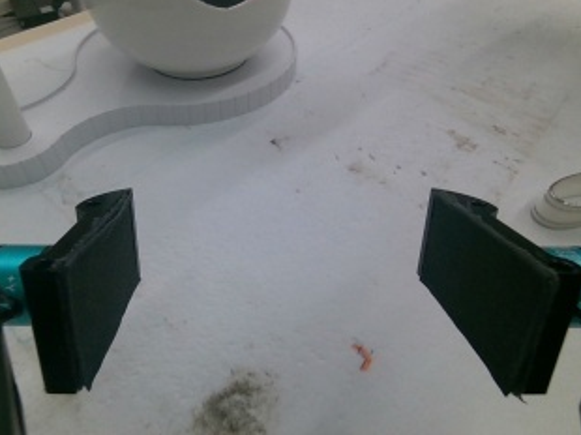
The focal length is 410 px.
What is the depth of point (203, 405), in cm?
14.7
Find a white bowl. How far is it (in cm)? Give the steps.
Location: (192, 38)
Endpoints: (102, 31), (274, 31)
Size in the image = 274 - 102 = 172 px
True size ≈ 10.7 cm
Depth = focal length · true size / size in the image = 410 · 10.7 / 172 = 25.5 cm
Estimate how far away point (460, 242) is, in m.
0.09
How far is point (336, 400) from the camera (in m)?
0.15
